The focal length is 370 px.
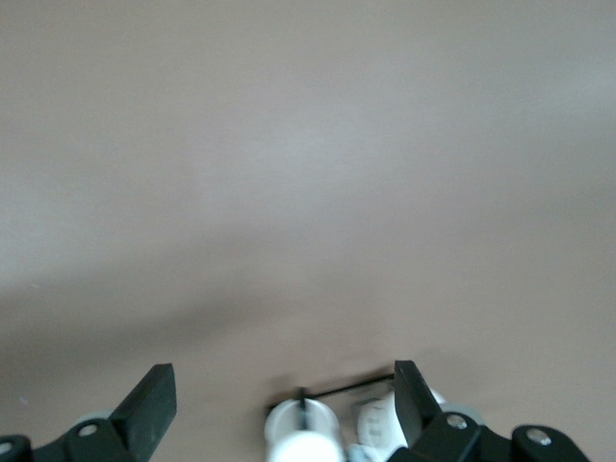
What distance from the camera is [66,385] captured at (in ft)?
1.81

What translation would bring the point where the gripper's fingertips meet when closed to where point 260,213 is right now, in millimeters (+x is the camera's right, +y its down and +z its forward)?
(-64, -89, 393)

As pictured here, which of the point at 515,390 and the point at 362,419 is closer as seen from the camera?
the point at 362,419

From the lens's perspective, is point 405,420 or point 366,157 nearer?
point 405,420

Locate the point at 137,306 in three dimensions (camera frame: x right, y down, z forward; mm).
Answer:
(-258, 110, 551)

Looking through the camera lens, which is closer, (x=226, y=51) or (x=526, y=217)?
(x=226, y=51)

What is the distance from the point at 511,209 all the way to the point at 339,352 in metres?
0.36

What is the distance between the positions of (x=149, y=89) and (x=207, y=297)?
310 millimetres

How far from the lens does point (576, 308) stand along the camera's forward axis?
0.64 meters

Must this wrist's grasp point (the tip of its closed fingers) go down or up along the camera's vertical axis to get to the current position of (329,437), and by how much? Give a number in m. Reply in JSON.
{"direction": "down", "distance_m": 0.197}

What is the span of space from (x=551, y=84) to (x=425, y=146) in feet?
0.76

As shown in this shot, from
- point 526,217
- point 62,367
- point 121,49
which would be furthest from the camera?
point 526,217

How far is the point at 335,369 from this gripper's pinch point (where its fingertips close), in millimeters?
467

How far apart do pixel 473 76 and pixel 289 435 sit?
1.894ft

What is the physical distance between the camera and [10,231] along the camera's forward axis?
0.52 m

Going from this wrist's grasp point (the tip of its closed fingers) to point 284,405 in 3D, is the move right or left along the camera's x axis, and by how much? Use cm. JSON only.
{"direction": "left", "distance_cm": 2.6}

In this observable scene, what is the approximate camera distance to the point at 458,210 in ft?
1.95

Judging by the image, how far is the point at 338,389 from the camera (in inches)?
23.79

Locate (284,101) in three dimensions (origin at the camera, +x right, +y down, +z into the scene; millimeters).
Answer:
(-38, -191, 542)

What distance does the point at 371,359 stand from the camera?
60.5 cm

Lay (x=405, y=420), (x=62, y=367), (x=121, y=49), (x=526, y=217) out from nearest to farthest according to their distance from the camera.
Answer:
(x=405, y=420)
(x=121, y=49)
(x=62, y=367)
(x=526, y=217)

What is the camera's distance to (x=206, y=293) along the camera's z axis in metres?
0.56

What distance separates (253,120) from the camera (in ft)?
1.77

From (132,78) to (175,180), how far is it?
0.495 feet

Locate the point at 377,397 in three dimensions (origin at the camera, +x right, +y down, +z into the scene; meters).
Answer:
(0.111, 0.273, 0.612)

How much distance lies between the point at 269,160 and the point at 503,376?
53.9cm

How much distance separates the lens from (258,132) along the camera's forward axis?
54.3cm
